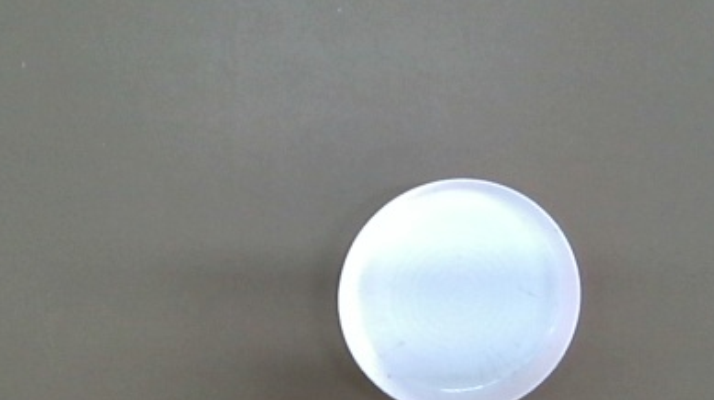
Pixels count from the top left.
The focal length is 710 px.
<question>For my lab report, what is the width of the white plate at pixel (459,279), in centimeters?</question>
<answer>About 18.5 centimeters.</answer>
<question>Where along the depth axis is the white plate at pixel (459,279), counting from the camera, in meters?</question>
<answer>About 0.556 meters.</answer>
